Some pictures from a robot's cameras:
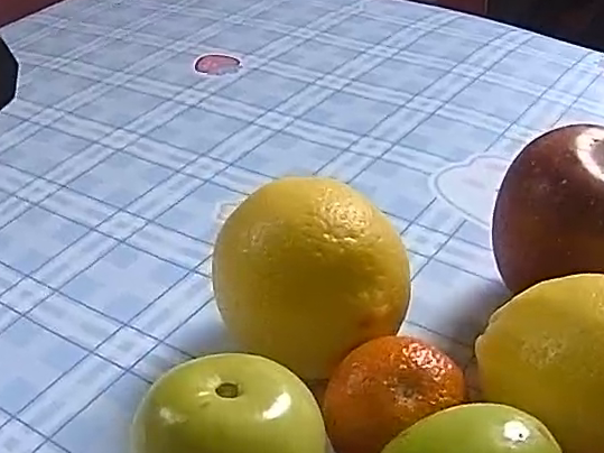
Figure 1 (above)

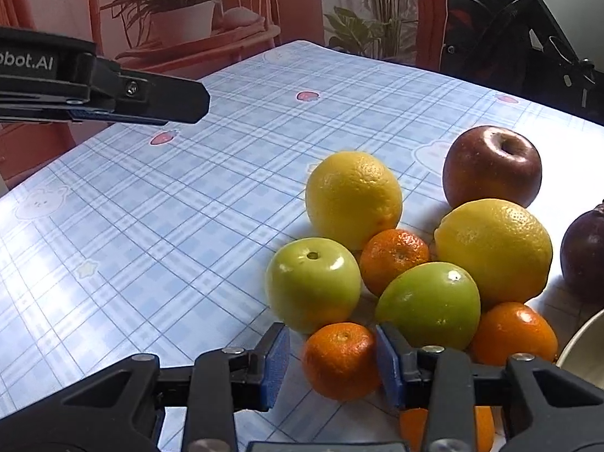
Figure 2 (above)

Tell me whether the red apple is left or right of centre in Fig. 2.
Right
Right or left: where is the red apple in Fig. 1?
Right
